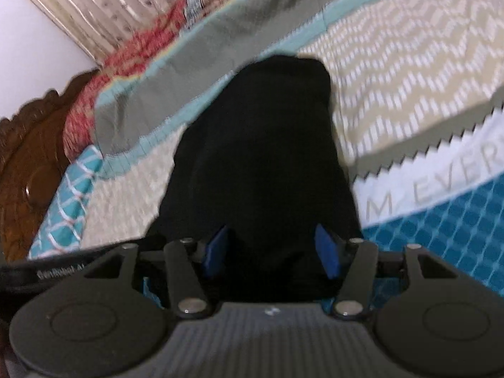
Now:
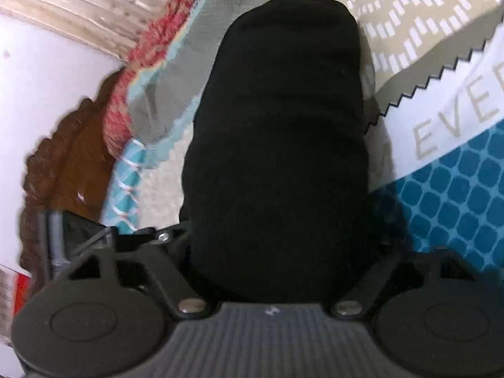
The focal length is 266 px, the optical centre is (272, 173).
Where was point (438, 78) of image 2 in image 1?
[437, 146]
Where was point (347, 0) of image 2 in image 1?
[356, 65]
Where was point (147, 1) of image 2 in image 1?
[137, 10]
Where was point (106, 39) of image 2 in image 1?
[87, 36]
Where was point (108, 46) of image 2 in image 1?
[87, 43]
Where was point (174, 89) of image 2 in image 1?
[148, 106]
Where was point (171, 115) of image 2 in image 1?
[138, 131]
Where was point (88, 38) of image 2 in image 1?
[71, 29]
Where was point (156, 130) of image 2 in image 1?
[119, 143]
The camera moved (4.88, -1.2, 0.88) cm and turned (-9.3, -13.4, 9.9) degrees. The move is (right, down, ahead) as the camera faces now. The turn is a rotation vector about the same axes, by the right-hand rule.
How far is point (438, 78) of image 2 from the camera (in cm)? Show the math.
In image 1: (437, 146)
Lens distortion: too large to triangulate
Estimated depth ≈ 10.7 cm
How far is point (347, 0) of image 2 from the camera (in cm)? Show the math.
In image 1: (356, 65)
Lens distortion: too large to triangulate
Estimated depth ≈ 19.2 cm
